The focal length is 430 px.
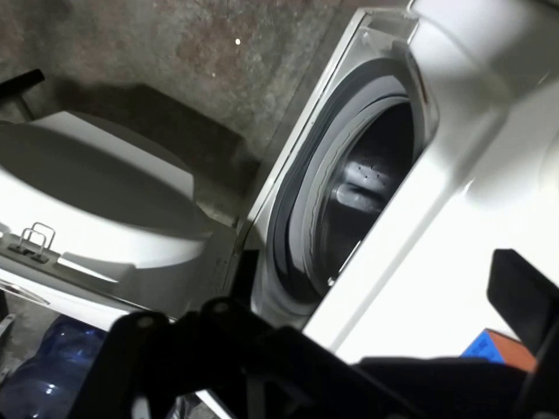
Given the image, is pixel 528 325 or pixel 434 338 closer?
pixel 528 325

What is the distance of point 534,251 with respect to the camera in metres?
0.433

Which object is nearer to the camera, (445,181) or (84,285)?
(445,181)

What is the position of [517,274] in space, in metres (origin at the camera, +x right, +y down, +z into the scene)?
(0.078, 0.021, 0.136)

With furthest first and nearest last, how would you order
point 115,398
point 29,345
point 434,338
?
1. point 29,345
2. point 434,338
3. point 115,398

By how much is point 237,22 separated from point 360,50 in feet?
1.892

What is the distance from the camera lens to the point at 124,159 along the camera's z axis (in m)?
0.803

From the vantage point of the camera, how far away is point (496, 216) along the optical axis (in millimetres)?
440

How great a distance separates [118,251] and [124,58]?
87.9 centimetres

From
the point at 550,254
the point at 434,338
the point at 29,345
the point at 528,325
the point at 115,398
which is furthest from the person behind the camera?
the point at 29,345

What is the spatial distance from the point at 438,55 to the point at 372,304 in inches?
11.71

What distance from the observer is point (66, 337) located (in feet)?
5.190

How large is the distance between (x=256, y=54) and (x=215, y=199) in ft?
1.636

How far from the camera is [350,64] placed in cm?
81.8

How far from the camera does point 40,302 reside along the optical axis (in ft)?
1.947

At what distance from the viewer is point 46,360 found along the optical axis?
1521 millimetres

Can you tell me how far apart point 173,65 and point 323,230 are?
69.6 centimetres

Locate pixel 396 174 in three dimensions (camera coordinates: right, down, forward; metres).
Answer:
(0.287, -0.086, 1.031)

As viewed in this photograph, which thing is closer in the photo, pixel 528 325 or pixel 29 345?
pixel 528 325

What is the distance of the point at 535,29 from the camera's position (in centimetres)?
39.0

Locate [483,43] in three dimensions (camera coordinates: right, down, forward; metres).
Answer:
(0.201, -0.165, 0.416)

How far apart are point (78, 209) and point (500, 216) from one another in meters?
0.523

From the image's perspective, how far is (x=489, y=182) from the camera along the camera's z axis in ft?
1.428
